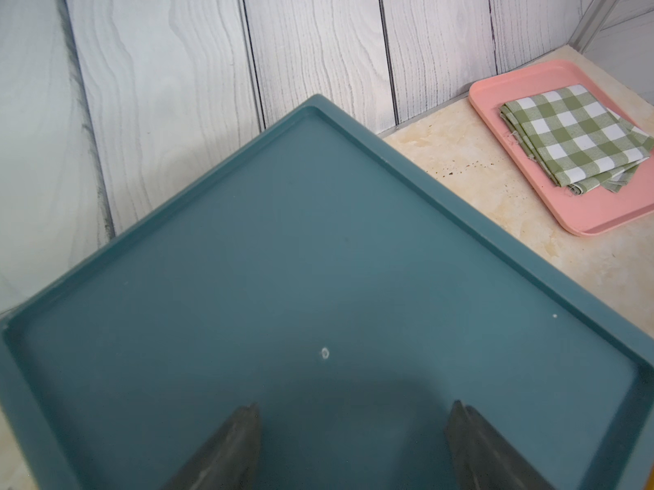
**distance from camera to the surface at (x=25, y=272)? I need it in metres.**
It's roughly 0.348 metres from the lens.

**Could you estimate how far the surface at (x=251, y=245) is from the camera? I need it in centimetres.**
That's 12.9 centimetres.

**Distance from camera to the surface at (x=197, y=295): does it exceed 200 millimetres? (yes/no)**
No

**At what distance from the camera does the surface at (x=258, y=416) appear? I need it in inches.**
Around 3.6 inches.

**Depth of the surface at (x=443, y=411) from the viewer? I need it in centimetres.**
I'd estimate 9.0 centimetres.

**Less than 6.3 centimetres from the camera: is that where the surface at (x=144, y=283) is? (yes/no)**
No

